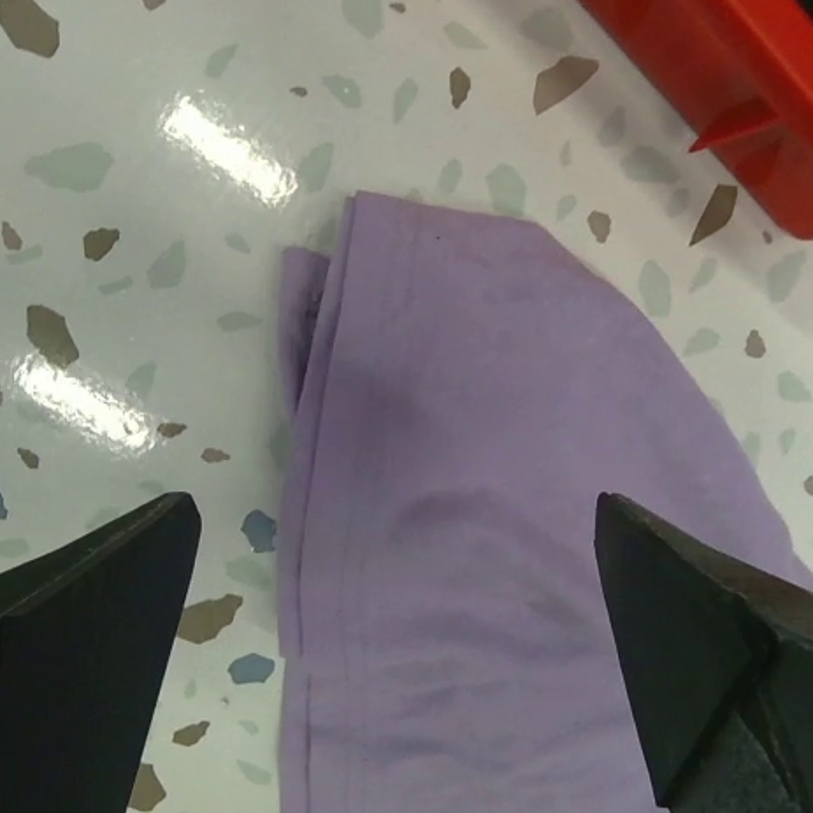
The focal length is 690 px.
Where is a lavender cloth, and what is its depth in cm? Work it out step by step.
Pixel: (483, 390)
Edges: (283, 503), (768, 503)
Apparent span = 768 − 283 = 485 px
Actual span ≈ 18.4 cm
Distance from the camera = focal length × actual span / apparent span = 690 × 18.4 / 485 = 26.2 cm
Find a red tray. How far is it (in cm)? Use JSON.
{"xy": [726, 44], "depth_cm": 16.9}
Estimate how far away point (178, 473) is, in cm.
22.7
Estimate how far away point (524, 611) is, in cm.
25.8
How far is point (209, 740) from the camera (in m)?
0.243
